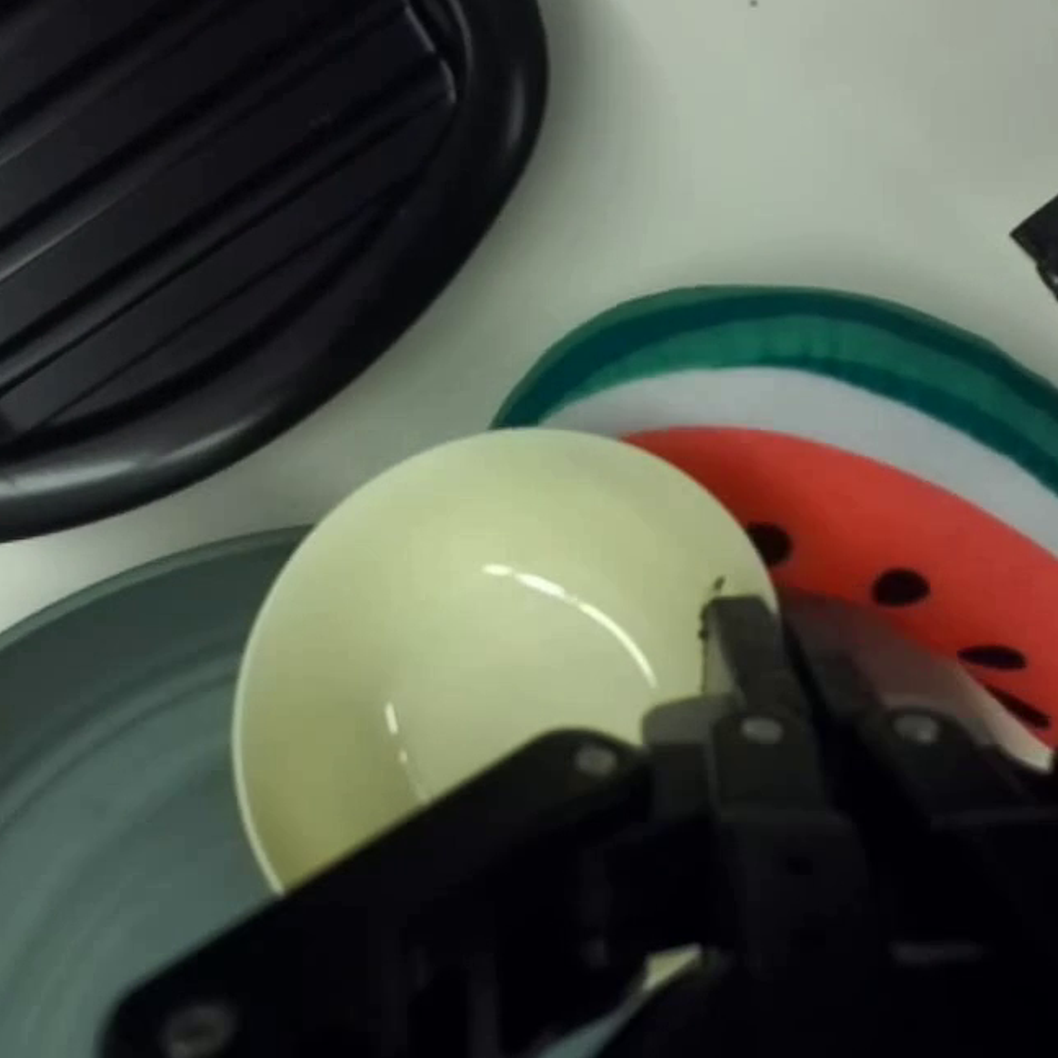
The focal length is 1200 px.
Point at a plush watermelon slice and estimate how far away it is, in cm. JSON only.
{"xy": [911, 470], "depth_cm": 18.6}
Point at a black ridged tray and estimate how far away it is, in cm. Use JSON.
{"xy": [40, 188], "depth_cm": 22.8}
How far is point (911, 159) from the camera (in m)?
0.231
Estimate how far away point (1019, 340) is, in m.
0.234
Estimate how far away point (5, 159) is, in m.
0.228
